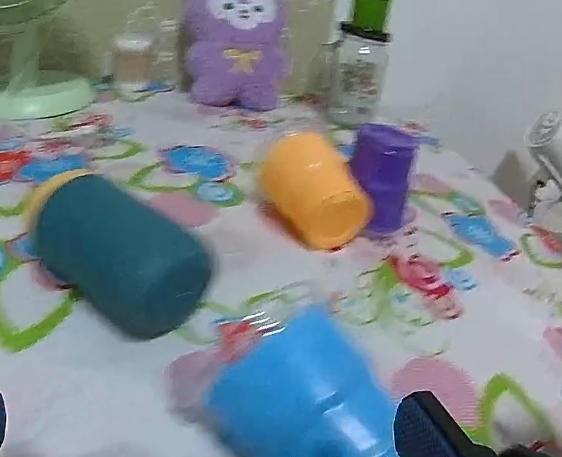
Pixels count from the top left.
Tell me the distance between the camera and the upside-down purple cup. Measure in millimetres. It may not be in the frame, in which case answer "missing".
It's 366 mm away.
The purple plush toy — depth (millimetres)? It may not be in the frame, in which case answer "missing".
It's roughly 573 mm from the lens.
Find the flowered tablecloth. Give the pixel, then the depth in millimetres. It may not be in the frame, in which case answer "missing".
(115,452), 178 mm
